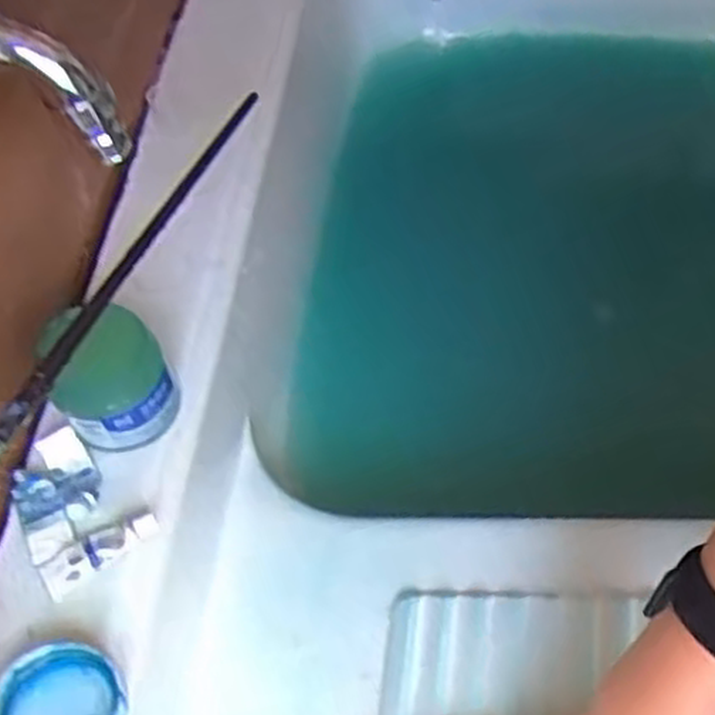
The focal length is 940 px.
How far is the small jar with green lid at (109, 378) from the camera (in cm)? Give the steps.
Endpoints: (113, 304), (113, 453)
Actual size ~ 7.4 cm
Size in pixels = 453 - 304 = 149 px
Depth = focal length * actual size / size in pixels = 940 * 7.4 / 149 = 46.7 cm
